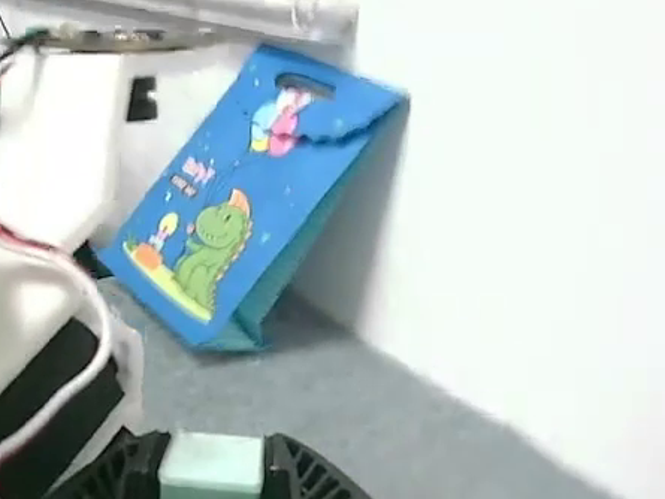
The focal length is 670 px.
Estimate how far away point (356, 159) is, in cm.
56.8
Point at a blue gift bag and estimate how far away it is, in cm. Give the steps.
Location: (218, 236)
Edge pixels: (167, 324), (323, 64)
Apparent size = √((323 − 167)² + (324 − 64)²) = 303 px
Physical size ≈ 28.4 cm
Distance from the camera = focal length × physical size ÷ apparent size = 670 × 28.4 ÷ 303 = 62.8 cm
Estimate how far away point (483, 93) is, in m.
0.511
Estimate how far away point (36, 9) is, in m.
1.164
